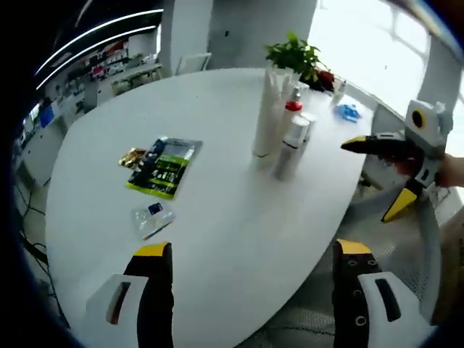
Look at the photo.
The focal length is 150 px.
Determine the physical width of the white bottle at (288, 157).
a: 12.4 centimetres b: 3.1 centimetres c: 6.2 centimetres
b
